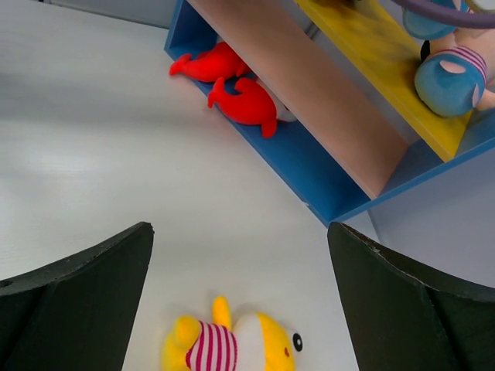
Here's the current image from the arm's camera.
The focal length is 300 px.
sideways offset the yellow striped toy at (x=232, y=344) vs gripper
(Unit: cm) 1.5 cm to the left
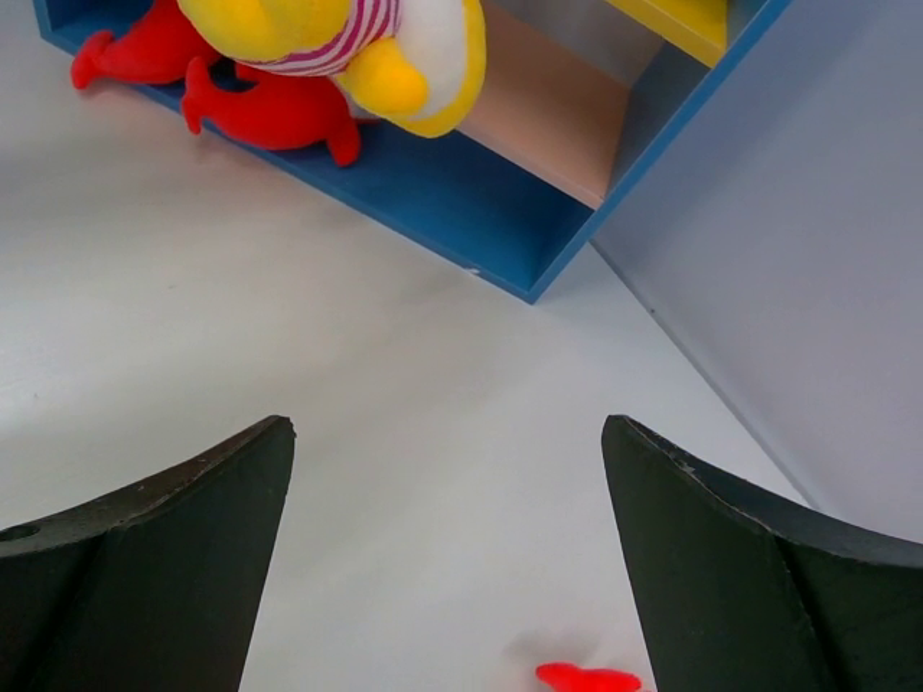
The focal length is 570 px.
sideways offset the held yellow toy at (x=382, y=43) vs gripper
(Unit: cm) 3.2 cm to the left
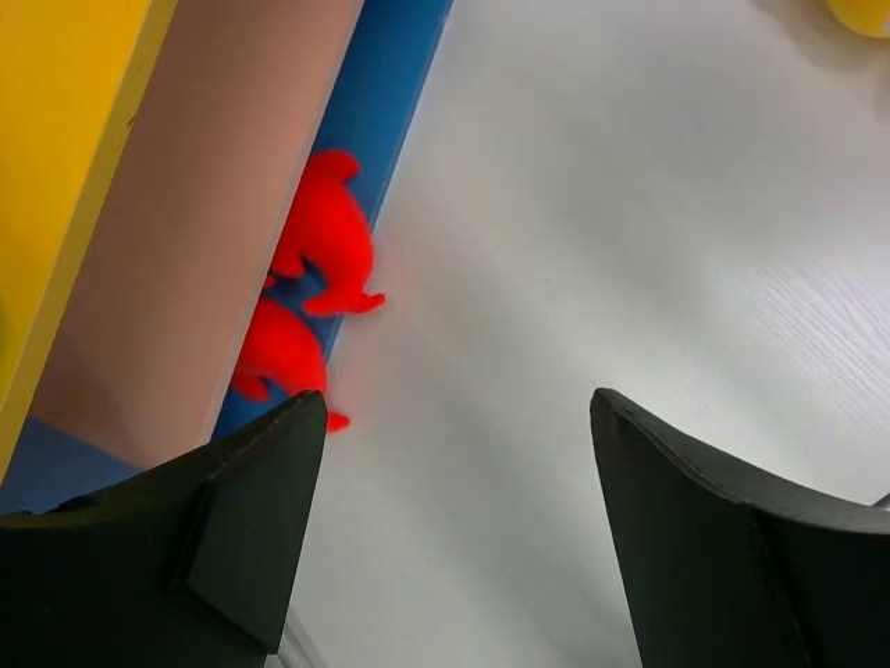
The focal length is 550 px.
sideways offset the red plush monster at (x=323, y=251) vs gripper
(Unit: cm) 10.8 cm to the left
